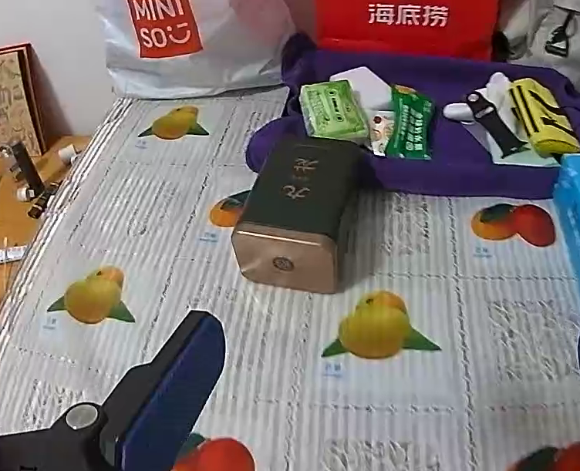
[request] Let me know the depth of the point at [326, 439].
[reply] Roughly 30.7 centimetres from the viewpoint.
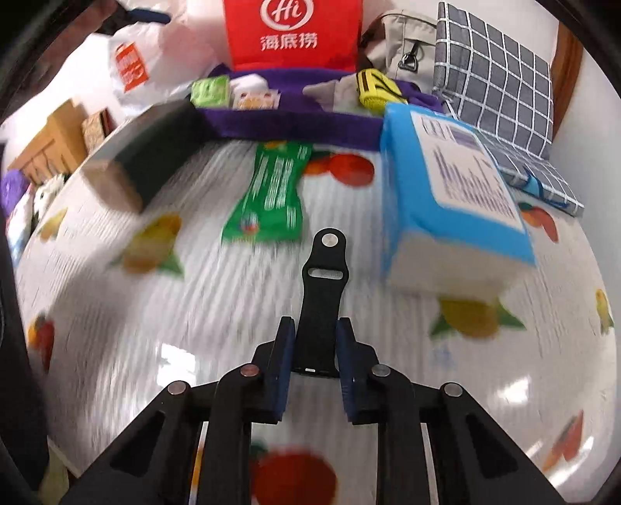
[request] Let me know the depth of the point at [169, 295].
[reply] Roughly 13.6 centimetres from the viewpoint.
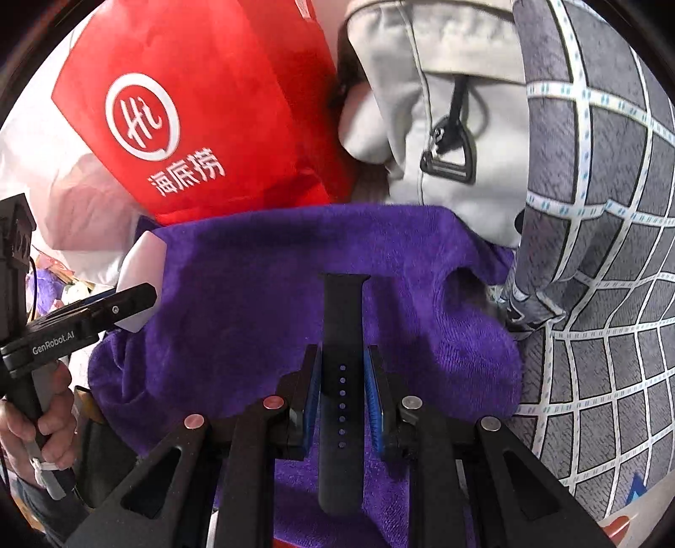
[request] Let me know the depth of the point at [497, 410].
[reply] Roughly 9.4 centimetres from the viewpoint.
